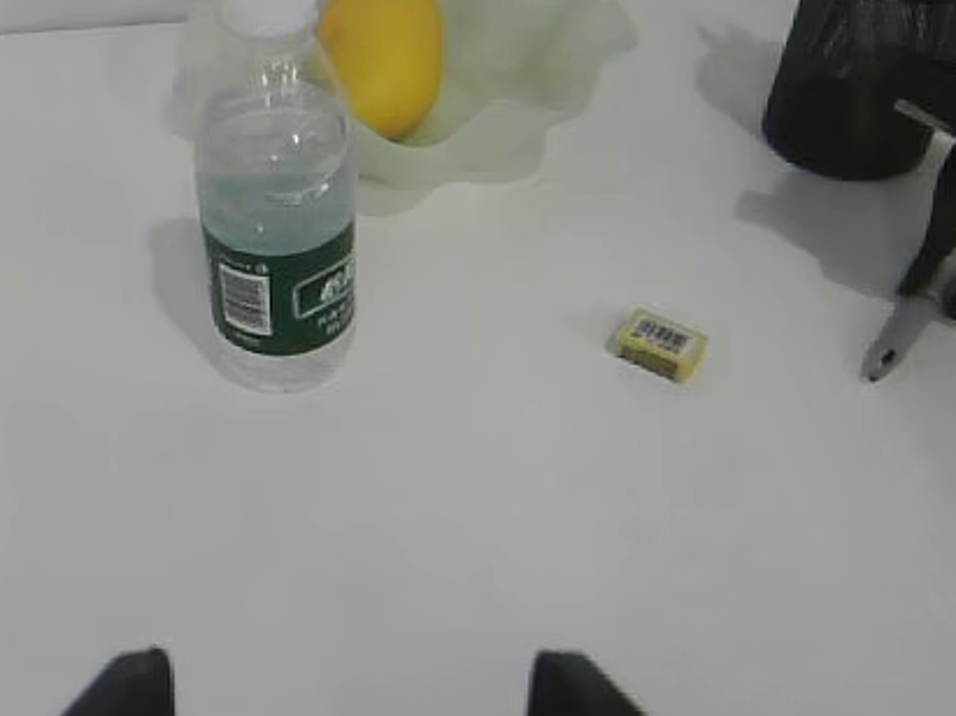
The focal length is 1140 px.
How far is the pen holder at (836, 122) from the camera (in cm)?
48.4
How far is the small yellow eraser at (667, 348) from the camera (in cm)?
45.3
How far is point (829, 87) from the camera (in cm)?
52.9
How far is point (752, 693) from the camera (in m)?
0.381
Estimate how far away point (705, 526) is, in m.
0.424
